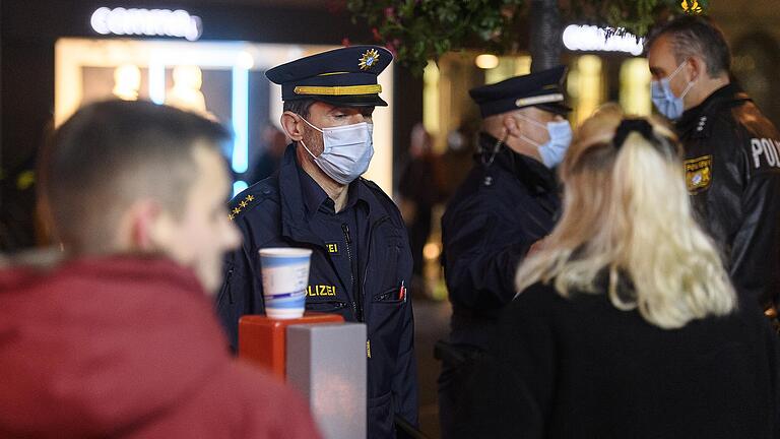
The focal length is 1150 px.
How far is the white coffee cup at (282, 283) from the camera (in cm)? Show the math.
Opposite edges: (285, 247), (285, 319)
Actual size ≈ 14.7 cm
Size in pixels = 319 - 247 = 72 px
Distance from the camera = focal length × actual size / size in pixels = 1150 × 14.7 / 72 = 234.8 cm
